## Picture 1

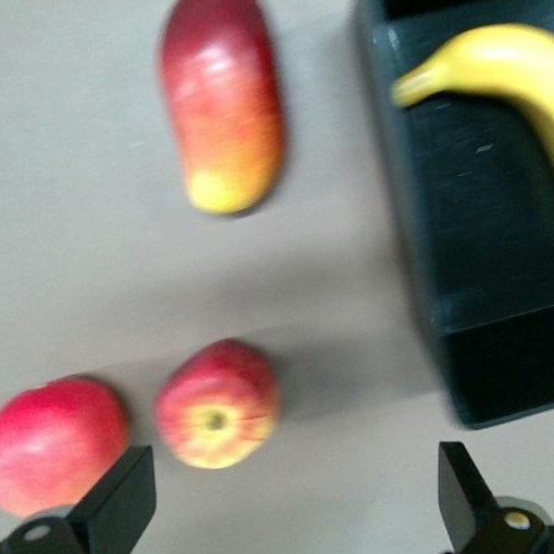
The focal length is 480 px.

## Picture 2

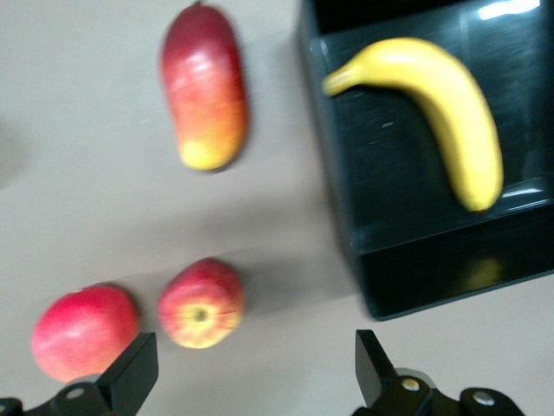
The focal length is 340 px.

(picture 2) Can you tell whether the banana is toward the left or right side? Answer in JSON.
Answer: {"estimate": "right"}
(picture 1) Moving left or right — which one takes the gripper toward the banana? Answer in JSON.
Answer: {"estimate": "right"}
